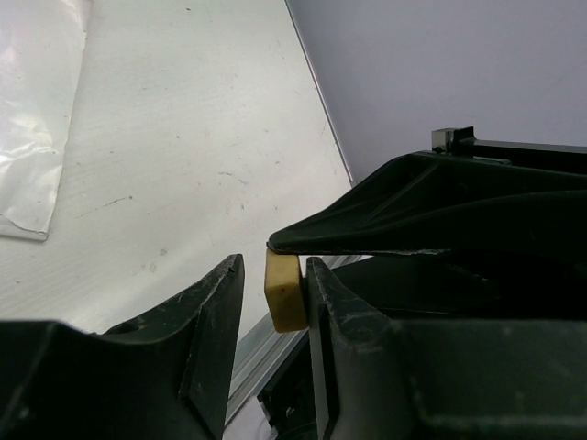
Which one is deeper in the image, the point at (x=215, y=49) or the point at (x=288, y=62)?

The point at (x=288, y=62).

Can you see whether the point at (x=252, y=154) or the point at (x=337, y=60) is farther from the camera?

The point at (x=337, y=60).

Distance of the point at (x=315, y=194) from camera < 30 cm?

No.

